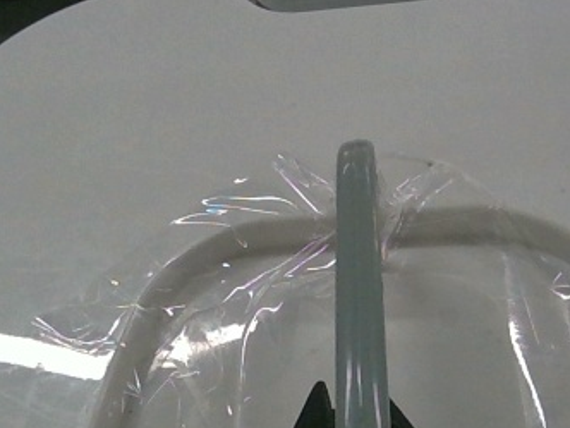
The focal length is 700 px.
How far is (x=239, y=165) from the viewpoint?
0.157m

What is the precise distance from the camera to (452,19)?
185 millimetres

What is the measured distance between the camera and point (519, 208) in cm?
13.7

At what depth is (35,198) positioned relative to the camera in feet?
0.529

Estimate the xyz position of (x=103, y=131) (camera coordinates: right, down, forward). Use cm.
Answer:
(-4.6, -2.0, 17.4)

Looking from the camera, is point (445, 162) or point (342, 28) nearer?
point (445, 162)

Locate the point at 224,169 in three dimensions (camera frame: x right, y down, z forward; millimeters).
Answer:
(-14, -10, 157)

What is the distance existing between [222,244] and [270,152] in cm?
2.8

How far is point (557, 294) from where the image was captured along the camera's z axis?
123 mm

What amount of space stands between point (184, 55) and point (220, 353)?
96 millimetres

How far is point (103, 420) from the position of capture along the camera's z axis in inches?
4.61

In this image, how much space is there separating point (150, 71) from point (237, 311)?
86 millimetres

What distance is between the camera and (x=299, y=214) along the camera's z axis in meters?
0.143

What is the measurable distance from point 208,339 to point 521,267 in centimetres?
6.0

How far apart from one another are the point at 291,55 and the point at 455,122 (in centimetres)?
5.0

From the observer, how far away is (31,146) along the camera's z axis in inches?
6.89

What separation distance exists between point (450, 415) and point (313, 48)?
0.108 meters

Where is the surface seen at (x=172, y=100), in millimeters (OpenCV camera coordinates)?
(-29, -29, 178)

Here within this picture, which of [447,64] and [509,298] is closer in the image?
[509,298]

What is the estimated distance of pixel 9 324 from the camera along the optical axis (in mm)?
136

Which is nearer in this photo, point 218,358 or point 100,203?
point 218,358
